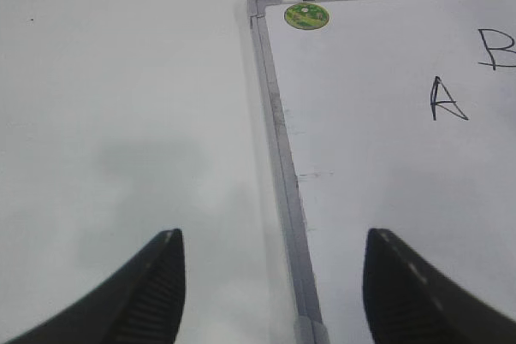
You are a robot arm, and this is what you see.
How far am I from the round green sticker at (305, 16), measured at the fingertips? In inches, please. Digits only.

17.1

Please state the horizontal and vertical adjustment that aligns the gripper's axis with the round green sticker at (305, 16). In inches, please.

1.6 right and 1.5 up

